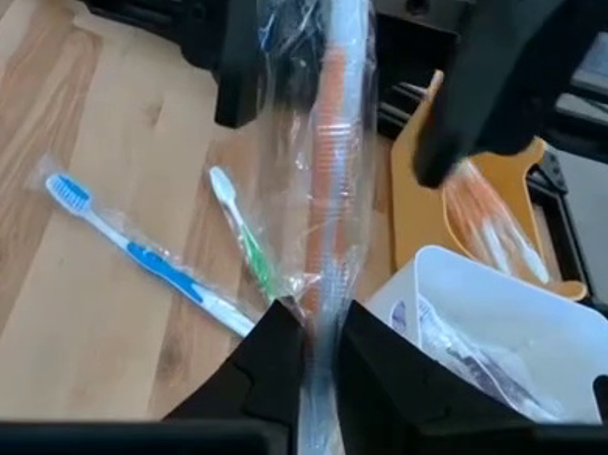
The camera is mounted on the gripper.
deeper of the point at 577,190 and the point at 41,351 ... point at 577,190
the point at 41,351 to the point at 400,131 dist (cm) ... 38.8
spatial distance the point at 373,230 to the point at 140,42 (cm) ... 26.0
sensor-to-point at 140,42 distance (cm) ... 42.9
